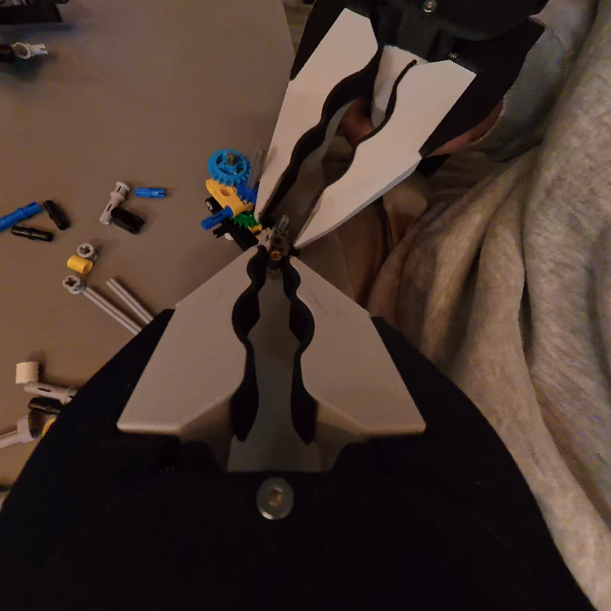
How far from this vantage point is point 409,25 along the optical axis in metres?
0.136

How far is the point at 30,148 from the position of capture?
0.152 meters

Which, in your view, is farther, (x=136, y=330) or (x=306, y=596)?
(x=136, y=330)

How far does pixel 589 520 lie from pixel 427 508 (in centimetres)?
11.9

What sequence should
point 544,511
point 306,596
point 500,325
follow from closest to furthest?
point 306,596 → point 544,511 → point 500,325

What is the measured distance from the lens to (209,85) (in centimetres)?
20.2

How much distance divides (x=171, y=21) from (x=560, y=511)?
0.350m

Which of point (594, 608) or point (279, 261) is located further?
point (279, 261)

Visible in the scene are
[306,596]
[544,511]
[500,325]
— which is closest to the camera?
[306,596]

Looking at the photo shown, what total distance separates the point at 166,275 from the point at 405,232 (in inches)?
7.22

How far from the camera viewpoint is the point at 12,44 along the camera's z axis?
0.534 ft

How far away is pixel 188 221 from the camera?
0.563 ft

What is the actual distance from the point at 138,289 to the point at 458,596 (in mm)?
158

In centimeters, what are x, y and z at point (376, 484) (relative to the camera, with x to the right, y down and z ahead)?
(1.1, 2.9, 5.5)

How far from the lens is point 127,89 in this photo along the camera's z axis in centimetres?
18.1

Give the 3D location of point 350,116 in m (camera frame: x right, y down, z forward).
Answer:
(0.026, -0.114, 0.182)

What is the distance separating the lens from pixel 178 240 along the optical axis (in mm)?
167

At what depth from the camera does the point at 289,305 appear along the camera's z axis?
179mm

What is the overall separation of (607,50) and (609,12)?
2.4cm

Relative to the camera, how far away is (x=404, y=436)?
6.8 cm

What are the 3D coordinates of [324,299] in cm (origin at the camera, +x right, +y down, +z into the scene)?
(0.6, -0.3, 10.3)

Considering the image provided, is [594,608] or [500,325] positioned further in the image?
[500,325]

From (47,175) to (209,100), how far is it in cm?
11.2
